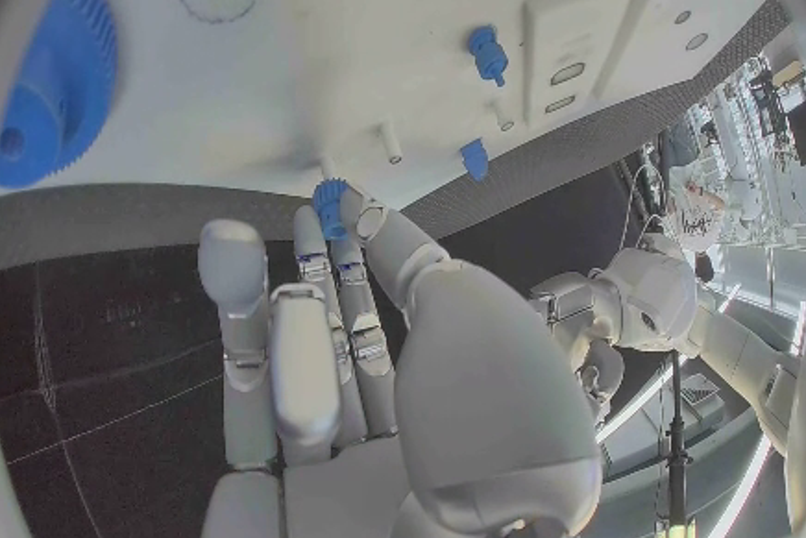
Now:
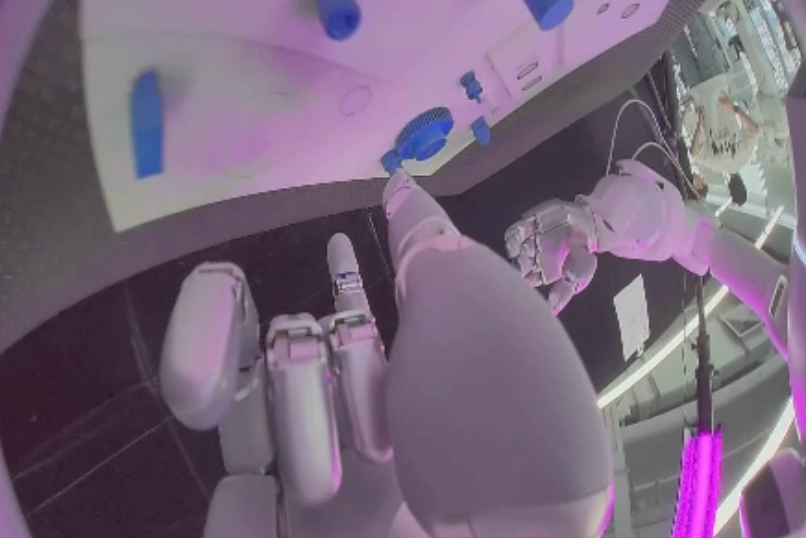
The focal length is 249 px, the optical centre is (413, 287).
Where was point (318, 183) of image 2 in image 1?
[201, 185]
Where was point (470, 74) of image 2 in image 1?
[488, 32]
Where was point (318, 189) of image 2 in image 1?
[206, 196]
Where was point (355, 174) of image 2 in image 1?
[269, 182]
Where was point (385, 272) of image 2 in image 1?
hidden
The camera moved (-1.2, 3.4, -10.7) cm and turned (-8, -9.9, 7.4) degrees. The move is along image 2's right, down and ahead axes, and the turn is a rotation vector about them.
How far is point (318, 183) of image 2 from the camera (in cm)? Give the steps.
Match in image 1: (201, 185)
Lens distortion: too large to triangulate
Depth by eye ≈ 22.4 cm
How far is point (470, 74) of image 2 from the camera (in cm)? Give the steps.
Match in image 1: (488, 32)
Lens distortion: too large to triangulate
Depth by eye ≈ 17.3 cm
